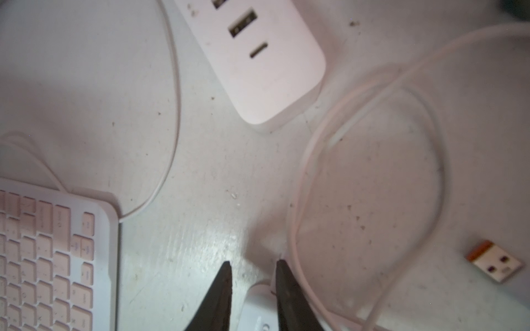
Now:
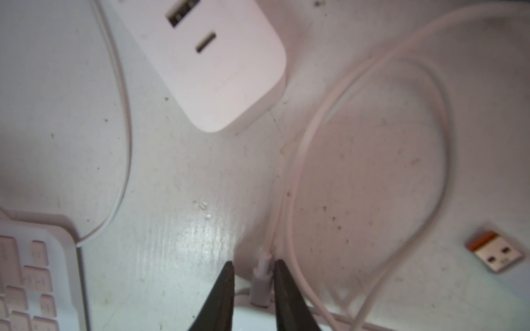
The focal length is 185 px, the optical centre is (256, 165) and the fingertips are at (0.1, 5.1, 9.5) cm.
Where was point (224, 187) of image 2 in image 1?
[255, 179]
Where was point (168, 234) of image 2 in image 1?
[200, 218]
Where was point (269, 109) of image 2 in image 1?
[303, 112]
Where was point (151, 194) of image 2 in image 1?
[189, 181]
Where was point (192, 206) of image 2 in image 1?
[224, 194]
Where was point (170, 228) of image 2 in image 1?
[202, 213]
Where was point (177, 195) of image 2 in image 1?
[212, 183]
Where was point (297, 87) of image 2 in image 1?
[329, 93]
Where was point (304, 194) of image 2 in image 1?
[330, 192]
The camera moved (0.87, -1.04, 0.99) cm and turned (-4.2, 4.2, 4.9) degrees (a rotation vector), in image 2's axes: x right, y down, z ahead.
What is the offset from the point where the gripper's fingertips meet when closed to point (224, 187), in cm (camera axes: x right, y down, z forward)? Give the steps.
Same point in image 1: (255, 179)
Lens distortion: small
With the camera's turn undone = (255, 179) rotated by (4.2, -4.2, -4.9) degrees = (242, 166)
Disparity in y = 166 - 187 = -21 px
Pixels from centre = 166 - 165 = 1 px
Depth = (focal length · move down - pixels from centre · move ahead) / disparity = (185 · (-1.04) - 1 · 0.99) / (-21) = (-192.4 - 0.99) / (-21) = -193.39 / (-21) = 9.2 cm
Right of the camera = (x - centre x) · depth / focal length = (224 - 256) · 9.2 / 185 = -1.6 cm
Down from the camera = (y - centre y) · depth / focal length = (187 - 165) · 9.2 / 185 = 1.1 cm
Offset = (right, down, depth) - fingertips = (-1.6, 1.1, 9.2) - (0.1, 5.1, 9.5) = (-1.7, -4.0, -0.3) cm
If I closed now, would that point be between the fingertips? no
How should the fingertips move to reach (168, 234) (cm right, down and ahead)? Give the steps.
Same point in image 1: (200, 218)
Lens distortion: small
With the camera's turn undone = (200, 218) rotated by (4.2, -4.2, -4.9) degrees = (190, 210)
Disparity in y = 210 - 234 = -24 px
Pixels from centre = 210 - 165 = 45 px
Depth = (focal length · move down - pixels from centre · move ahead) / disparity = (185 · (-1.04) - 45 · 0.99) / (-24) = (-192.4 - 44.55) / (-24) = -236.95 / (-24) = 9.9 cm
Right of the camera ≈ -4.7 cm
Down from the camera ≈ 3.4 cm
Offset = (right, down, depth) - fingertips = (-4.7, 3.4, 9.9) - (0.1, 5.1, 9.5) = (-4.8, -1.7, 0.4) cm
If I closed now, would that point be between the fingertips? maybe
